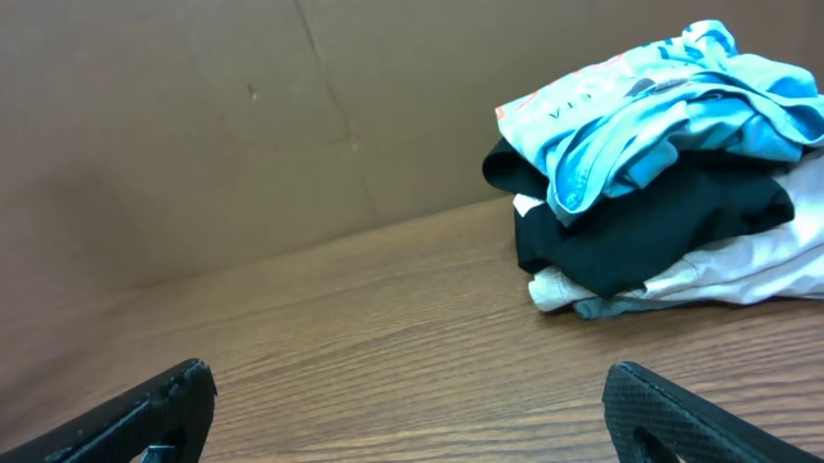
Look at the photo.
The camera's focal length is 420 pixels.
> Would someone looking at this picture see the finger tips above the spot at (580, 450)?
yes
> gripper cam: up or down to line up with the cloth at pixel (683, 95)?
up
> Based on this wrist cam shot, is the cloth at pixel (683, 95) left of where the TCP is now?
no
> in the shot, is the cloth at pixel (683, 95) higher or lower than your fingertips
higher
